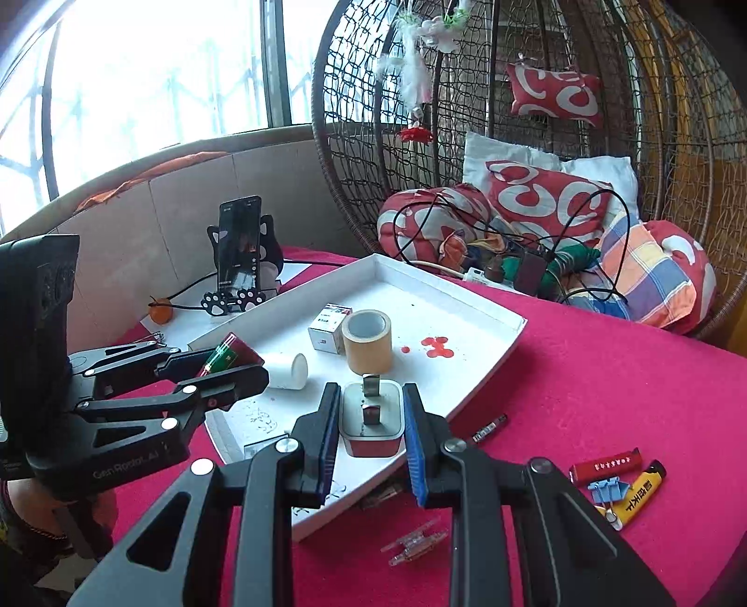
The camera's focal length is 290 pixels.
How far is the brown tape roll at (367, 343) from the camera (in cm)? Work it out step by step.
Actual span ≈ 4.6 cm
Edge pixels: (343, 343), (391, 341)
Apparent span = √((391 - 343)² + (343 - 341)²) = 48 px
Depth = focal length × actual span / apparent span = 290 × 4.6 / 48 = 27.8 cm
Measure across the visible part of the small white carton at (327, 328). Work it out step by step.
Actual span ≈ 5.6 cm
Edge pixels: (323, 351), (333, 304)
Apparent span = √((333 - 323)² + (351 - 304)²) = 48 px
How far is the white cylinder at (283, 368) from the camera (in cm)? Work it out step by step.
Actual span ≈ 3.4 cm
Edge pixels: (282, 389), (284, 353)
Apparent span = √((284 - 282)² + (389 - 353)²) = 36 px
Depth = focal length × actual span / apparent span = 290 × 3.4 / 36 = 27.4 cm
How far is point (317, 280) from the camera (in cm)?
38.2
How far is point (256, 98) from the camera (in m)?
0.64
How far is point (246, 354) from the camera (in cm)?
16.1
